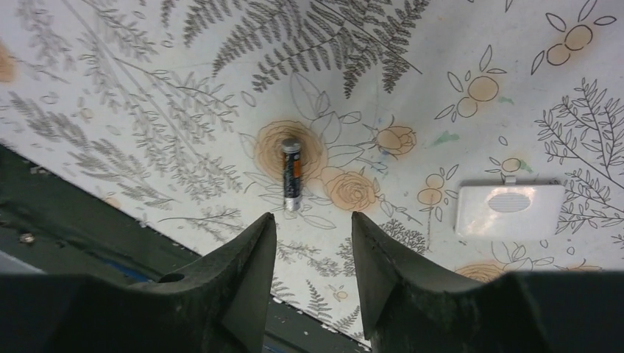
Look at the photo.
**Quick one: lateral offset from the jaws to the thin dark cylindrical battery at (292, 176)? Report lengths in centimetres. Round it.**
Left by 1 cm

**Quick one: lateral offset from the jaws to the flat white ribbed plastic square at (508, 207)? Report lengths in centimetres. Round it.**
Right by 10 cm

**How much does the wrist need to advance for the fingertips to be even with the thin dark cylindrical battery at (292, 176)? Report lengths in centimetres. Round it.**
3 cm

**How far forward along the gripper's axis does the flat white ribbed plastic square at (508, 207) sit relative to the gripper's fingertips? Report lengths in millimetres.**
12 mm

